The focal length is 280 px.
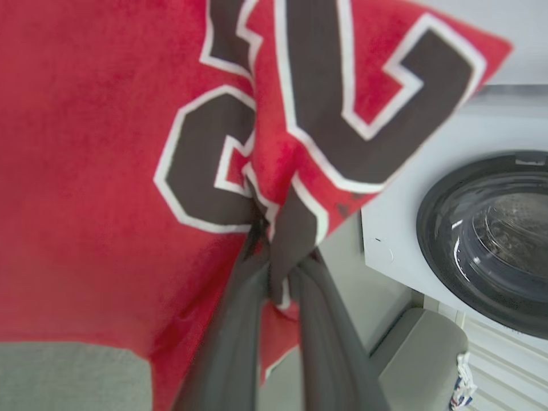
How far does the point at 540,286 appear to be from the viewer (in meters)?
0.573

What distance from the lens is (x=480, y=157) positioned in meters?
0.552

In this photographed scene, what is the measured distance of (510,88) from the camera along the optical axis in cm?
54.2

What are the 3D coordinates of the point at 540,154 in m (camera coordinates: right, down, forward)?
(0.457, -0.087, 0.457)

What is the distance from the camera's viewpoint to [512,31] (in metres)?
0.446

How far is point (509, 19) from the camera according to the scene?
0.432 m

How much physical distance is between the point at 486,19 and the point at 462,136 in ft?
0.689

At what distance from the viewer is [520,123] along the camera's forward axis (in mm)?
480

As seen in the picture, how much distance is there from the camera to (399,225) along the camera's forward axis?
2.298ft

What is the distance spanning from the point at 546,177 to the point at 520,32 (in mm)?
248

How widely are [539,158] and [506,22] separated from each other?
235mm

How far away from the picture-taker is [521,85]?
527 millimetres

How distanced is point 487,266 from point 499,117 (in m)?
0.353

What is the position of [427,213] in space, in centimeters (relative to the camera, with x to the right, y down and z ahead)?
(34.4, 1.8, 62.1)

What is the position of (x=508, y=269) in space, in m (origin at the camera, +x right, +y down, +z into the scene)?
(0.541, 0.147, 0.625)

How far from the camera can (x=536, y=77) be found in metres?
0.499
